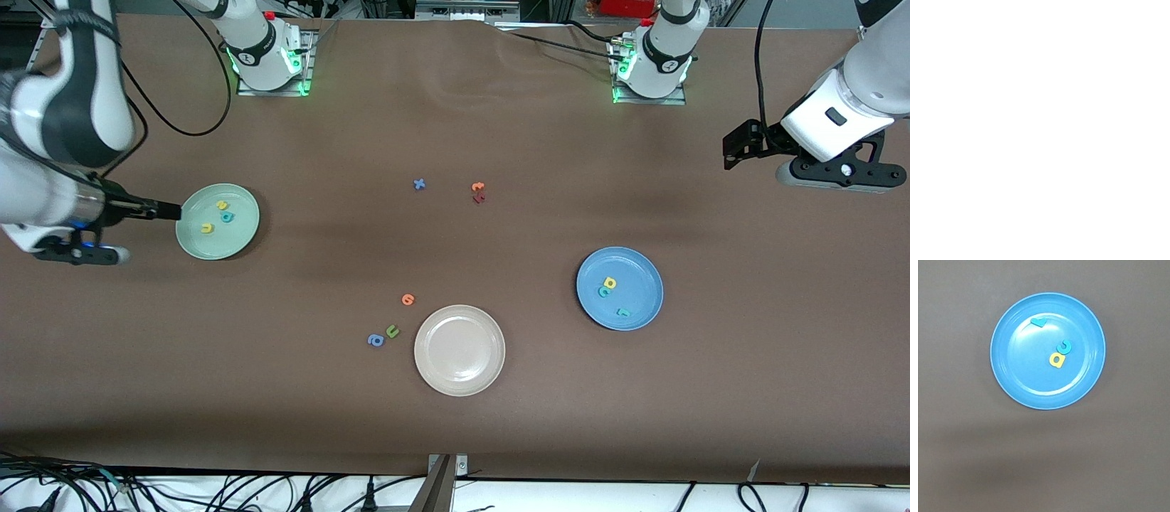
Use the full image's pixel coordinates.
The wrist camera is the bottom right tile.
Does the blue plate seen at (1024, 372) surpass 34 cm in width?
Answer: No
